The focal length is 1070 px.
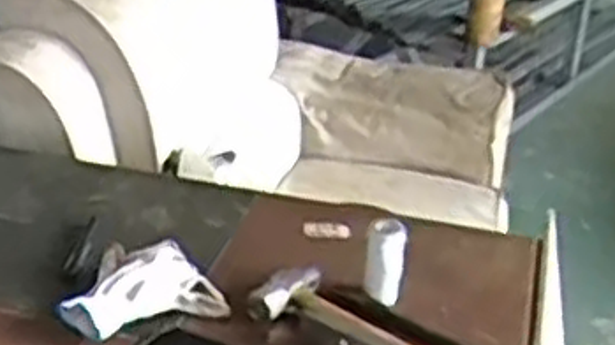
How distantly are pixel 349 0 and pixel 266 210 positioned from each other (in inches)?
59.39

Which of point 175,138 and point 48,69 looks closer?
point 48,69

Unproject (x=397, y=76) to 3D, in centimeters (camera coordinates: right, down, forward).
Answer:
(21.4, -22.9, 255.9)

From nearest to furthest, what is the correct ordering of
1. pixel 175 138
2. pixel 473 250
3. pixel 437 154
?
pixel 473 250 < pixel 175 138 < pixel 437 154

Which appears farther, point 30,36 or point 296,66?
point 296,66

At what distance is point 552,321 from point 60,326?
1220mm

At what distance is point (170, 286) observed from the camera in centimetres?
126.2

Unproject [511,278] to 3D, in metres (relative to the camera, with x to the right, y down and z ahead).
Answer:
(0.256, 0.134, 1.350)

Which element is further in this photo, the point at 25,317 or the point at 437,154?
the point at 437,154

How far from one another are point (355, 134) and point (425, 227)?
108.2cm

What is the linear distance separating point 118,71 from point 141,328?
722 millimetres

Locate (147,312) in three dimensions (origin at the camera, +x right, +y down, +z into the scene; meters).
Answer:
(-0.186, 0.162, 1.233)

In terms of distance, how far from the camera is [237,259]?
4.847 ft

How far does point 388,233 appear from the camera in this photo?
1.28 m

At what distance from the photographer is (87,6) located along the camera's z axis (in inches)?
71.86

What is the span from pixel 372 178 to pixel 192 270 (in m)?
1.23

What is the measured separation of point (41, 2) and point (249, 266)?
680 millimetres

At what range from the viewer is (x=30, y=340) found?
1184mm

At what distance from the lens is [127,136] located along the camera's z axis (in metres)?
1.87

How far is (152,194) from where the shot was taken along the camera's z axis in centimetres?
149.5

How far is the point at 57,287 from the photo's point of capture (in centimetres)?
127.7

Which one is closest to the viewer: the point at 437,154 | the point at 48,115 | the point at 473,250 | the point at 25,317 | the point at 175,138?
the point at 25,317

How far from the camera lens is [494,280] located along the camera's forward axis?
4.455ft
